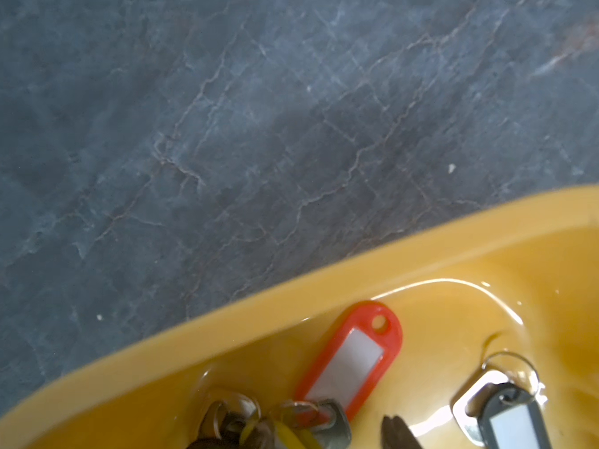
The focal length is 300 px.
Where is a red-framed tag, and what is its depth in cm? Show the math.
Pixel: (344, 375)
Edges: (328, 398), (389, 309)
Span in the image = √((389 − 328)² + (398 − 309)²) = 108 px
Real span ≈ 3.6 cm
Depth = focal length × real span / span in the image = 300 × 3.6 / 108 = 10.0 cm
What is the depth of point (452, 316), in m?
0.11
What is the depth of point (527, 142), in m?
0.11
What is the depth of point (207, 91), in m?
0.10
